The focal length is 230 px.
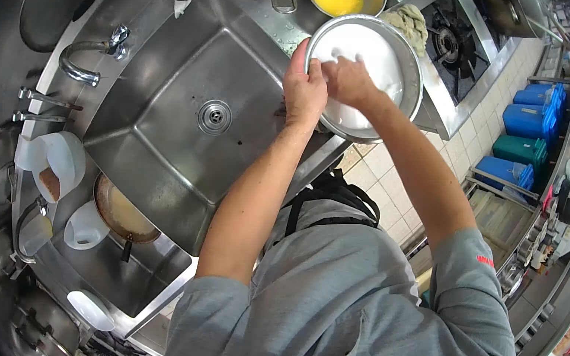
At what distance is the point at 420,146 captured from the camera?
280 mm

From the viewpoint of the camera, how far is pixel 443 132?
0.584 meters

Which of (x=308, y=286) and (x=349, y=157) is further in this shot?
(x=349, y=157)

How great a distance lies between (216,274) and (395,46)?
51.4 cm

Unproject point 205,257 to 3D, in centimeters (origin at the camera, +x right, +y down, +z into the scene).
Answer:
(-10.2, 10.1, 26.7)

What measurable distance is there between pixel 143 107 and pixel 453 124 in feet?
3.424

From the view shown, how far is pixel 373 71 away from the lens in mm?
401

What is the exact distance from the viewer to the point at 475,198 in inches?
59.28

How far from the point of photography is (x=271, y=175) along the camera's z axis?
12.37 inches

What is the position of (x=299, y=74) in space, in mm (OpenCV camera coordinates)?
(21, -164, 334)

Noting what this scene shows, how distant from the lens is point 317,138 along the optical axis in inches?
23.51

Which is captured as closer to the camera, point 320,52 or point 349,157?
point 320,52

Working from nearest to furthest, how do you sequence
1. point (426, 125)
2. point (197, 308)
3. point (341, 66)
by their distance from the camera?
point (197, 308), point (341, 66), point (426, 125)

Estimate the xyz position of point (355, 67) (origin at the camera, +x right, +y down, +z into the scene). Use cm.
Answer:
(12.5, -19.8, 36.0)

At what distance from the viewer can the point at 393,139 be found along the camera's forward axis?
0.315 m

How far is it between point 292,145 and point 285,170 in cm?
3.7

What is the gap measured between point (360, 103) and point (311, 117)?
0.089 metres

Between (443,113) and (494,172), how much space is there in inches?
79.33

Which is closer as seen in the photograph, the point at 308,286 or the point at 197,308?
the point at 197,308

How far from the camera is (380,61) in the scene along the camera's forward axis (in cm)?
39.4

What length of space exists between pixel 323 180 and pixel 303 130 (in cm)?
101.7

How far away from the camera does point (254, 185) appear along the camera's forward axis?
30.1 centimetres

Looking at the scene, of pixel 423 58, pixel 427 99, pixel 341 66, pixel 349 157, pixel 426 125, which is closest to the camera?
pixel 341 66
